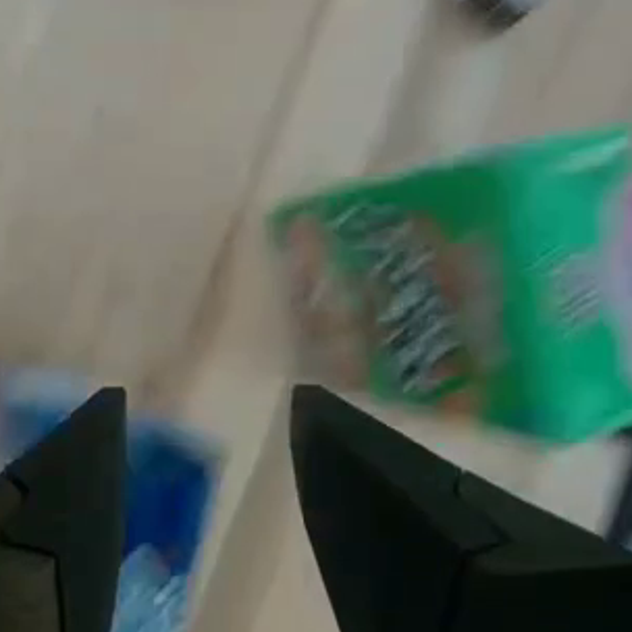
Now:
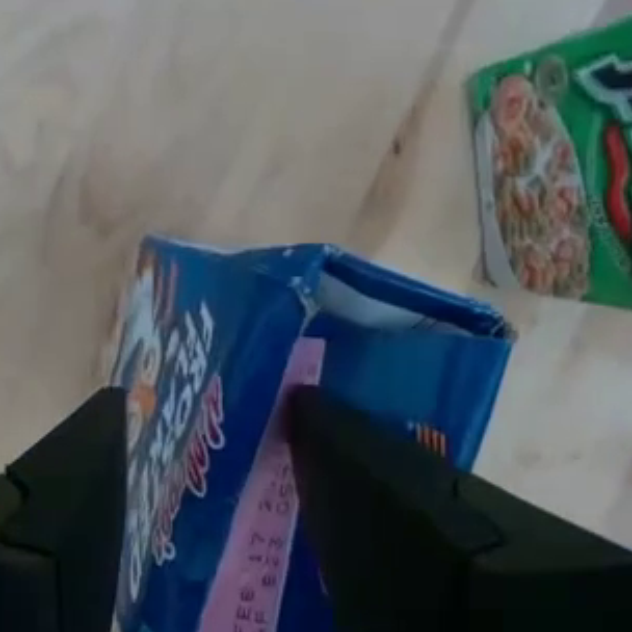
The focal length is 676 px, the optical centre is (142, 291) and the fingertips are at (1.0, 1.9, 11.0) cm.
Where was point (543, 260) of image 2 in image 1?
[333, 365]
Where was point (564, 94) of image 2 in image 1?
[329, 237]
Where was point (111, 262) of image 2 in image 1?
out of view
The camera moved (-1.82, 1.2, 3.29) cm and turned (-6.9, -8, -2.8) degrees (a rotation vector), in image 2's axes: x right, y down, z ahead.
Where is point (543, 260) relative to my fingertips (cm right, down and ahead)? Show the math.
Same point in image 1: (333, 365)
Lens distortion: small
With the camera's turn undone = (333, 365) rotated by (6.9, 8, 2.8) degrees = (436, 297)
Shift in x = 436 - 543 = -107 px
Pixels from centre = 436 - 142 = 294 px
Depth = (focal length * move right - pixels from centre * move ahead) / shift = (676 * (-1.82) - 294 * 3.29) / (-107) = (-1230.32 - 967.26) / (-107) = -2197.58 / (-107) = 20.5 cm
Right of the camera = (x - centre x) * depth / focal length = (543 - 142) * 20.5 / 676 = 12.2 cm
Down from the camera = (y - centre y) * depth / focal length = (260 - 291) * 20.5 / 676 = -0.9 cm
Offset = (right, down, depth) - fingertips = (12.2, -0.9, 20.5) - (1.0, 1.9, 11.0) = (11.2, -2.8, 9.5) cm
Between the fingers? no
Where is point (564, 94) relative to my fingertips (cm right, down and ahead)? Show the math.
Same point in image 1: (329, 237)
Lens distortion: small
With the camera's turn undone = (329, 237) rotated by (6.9, 8, 2.8) degrees = (444, 161)
Shift in x = 444 - 564 = -120 px
Pixels from centre = 444 - 142 = 302 px
Depth = (focal length * move right - pixels from centre * move ahead) / shift = (676 * (-1.82) - 302 * 3.29) / (-120) = (-1230.32 - 993.58) / (-120) = -2223.9 / (-120) = 18.5 cm
Right of the camera ≈ 11.7 cm
Down from the camera ≈ -5.5 cm
Offset = (right, down, depth) - fingertips = (11.7, -5.5, 18.5) - (1.0, 1.9, 11.0) = (10.7, -7.4, 7.5) cm
Between the fingers? no
